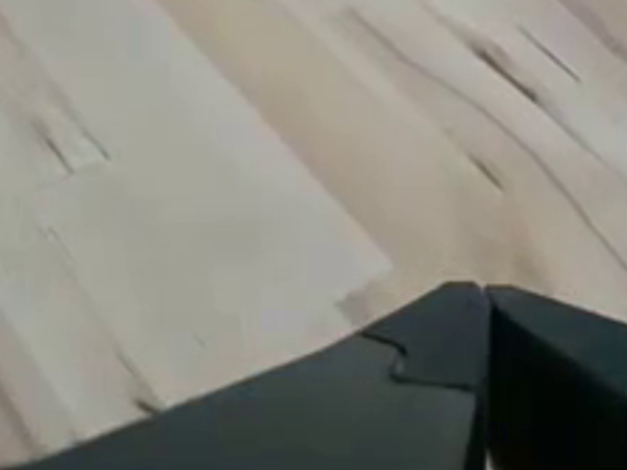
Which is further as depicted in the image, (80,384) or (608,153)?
(608,153)

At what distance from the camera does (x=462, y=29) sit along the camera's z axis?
0.991 feet

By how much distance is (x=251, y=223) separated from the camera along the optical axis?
0.246 metres

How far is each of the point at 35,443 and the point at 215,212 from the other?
73mm

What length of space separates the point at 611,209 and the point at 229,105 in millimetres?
116

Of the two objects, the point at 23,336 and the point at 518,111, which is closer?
the point at 23,336

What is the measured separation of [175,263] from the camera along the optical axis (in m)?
0.236

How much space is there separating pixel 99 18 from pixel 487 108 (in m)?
0.122

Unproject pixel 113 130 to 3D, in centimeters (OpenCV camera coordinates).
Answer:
(-5.4, -2.9, 25.8)

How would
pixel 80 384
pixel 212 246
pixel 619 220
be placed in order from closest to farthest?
pixel 80 384 → pixel 212 246 → pixel 619 220

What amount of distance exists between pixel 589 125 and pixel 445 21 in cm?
6.0

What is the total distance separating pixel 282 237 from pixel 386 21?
96 mm

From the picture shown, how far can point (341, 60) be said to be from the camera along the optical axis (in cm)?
28.6

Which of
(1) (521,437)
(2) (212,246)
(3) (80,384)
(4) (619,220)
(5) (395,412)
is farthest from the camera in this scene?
(4) (619,220)

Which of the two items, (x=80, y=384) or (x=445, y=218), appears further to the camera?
(x=445, y=218)

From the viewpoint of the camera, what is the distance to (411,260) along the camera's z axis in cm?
24.5

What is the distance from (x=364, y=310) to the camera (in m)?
0.234

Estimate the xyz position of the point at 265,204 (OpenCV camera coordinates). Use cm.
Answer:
(-1.2, -0.9, 25.0)

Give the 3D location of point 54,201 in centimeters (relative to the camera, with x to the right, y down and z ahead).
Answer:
(-6.6, -0.9, 24.2)

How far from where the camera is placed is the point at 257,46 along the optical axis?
285 millimetres

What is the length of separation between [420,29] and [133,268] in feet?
0.421

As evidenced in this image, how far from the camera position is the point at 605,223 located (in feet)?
0.857

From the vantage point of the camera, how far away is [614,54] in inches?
12.04
